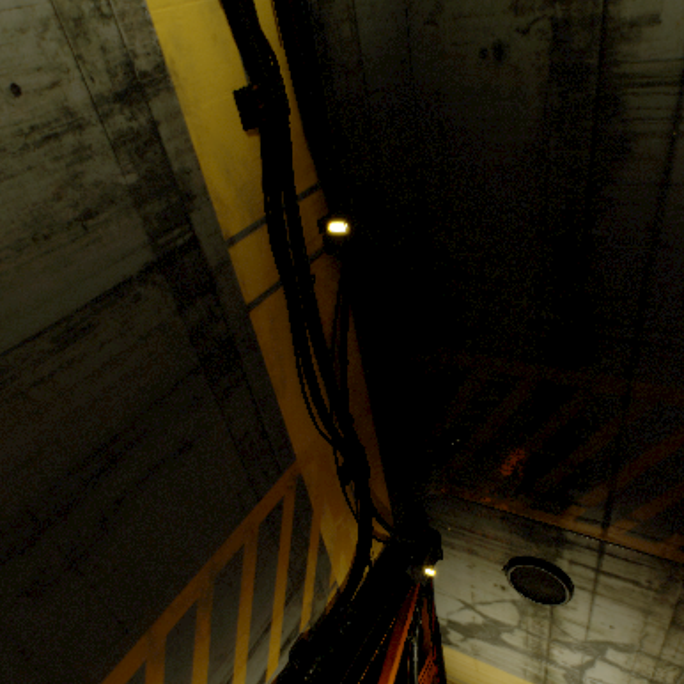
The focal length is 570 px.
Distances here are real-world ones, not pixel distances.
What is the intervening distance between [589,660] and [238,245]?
272 inches

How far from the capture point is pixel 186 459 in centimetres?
346

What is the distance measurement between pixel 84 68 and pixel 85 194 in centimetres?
51

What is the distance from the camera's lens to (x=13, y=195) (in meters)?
2.52

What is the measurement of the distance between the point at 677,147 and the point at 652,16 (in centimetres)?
73

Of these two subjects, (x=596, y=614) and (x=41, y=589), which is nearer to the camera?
(x=41, y=589)

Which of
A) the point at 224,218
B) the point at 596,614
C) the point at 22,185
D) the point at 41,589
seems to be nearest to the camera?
the point at 22,185

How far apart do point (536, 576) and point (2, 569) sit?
5.68m

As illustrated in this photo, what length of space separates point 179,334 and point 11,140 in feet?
3.85

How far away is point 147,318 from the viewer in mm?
3120

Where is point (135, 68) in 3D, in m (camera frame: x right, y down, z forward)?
(-0.94, -1.23, 2.92)

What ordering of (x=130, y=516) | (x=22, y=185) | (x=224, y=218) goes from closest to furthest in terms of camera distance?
(x=22, y=185), (x=130, y=516), (x=224, y=218)

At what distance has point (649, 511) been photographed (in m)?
5.02

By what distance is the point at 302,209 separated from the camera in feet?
13.4

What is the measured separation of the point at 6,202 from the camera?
2.50 metres

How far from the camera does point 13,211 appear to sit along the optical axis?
252cm

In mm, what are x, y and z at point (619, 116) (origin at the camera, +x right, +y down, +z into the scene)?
(1747, -1378, 3638)

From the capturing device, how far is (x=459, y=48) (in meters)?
3.99

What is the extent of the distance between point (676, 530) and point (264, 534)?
386 cm

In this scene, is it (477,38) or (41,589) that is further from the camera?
(477,38)

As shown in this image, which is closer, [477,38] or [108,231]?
[108,231]

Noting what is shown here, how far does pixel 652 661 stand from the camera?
611 centimetres

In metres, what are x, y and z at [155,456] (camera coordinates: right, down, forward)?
(-1.05, 0.68, 3.26)
